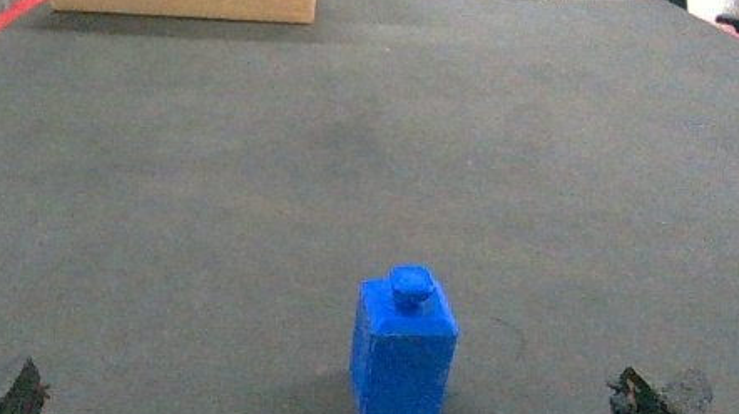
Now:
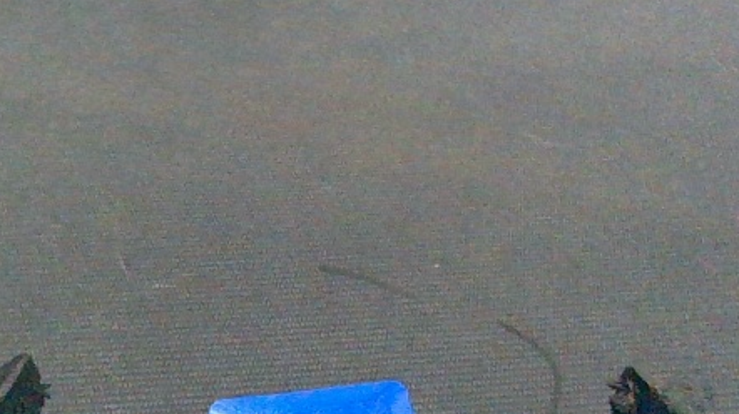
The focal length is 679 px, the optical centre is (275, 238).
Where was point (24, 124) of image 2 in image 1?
[232, 219]
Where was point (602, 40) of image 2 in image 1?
[567, 201]
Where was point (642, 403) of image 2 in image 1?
on the gripper
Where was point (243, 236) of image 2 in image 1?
[356, 273]
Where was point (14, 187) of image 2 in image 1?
[232, 245]
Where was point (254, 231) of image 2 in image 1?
[362, 271]
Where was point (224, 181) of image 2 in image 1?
[345, 250]
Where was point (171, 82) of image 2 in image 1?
[311, 206]
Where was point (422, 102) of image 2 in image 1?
[455, 223]
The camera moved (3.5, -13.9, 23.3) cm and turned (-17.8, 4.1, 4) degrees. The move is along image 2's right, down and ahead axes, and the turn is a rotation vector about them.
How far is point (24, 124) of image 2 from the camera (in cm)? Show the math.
Same point in image 1: (232, 219)
Lens distortion: small
Without the rotation = (232, 219) rotated by (17.8, -4.1, -4) degrees = (169, 3)
Shift in x = 169 − 24 = 145 px
Pixels from centre = 169 − 275 = -106 px
Depth = (focal length × move right − pixels from centre × move ahead) ÷ shift = (679 × 3.5 − (-106) × 23.3) ÷ 145 = (2376.5 − (-2469.8)) ÷ 145 = 4846.3 ÷ 145 = 33.4 cm
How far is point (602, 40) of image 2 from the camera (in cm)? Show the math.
Same point in image 1: (567, 201)
Lens distortion: small
Without the rotation = (567, 201) rotated by (17.8, -4.1, -4) degrees = (519, -37)
Shift in x = 519 − 602 = -83 px
Pixels from centre = 519 − 275 = 244 px
Depth = (focal length × move right − pixels from centre × move ahead) ÷ shift = (679 × 3.5 − 244 × 23.3) ÷ (-83) = (2376.5 − 5685.2) ÷ (-83) = -3308.7 ÷ (-83) = 39.9 cm
